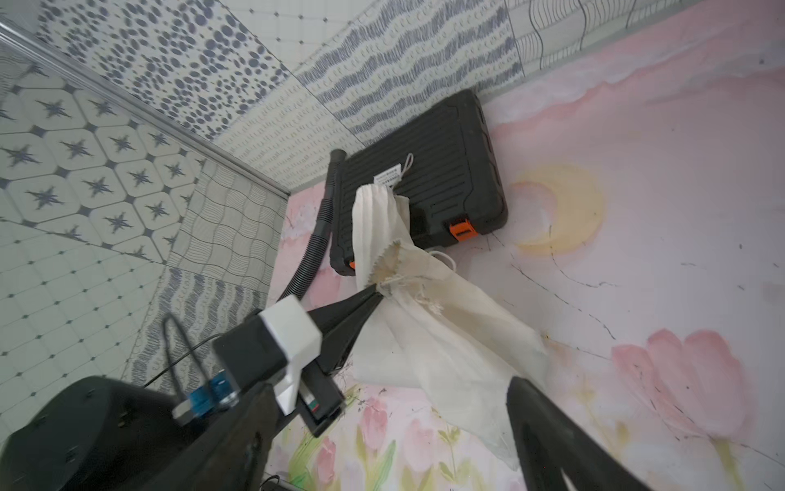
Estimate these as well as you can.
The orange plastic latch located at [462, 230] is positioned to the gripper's right.
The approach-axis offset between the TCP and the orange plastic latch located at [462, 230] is 357mm.
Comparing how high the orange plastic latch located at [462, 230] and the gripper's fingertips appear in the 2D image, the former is higher.
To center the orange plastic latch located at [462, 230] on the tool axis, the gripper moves 119mm right and 106mm down.
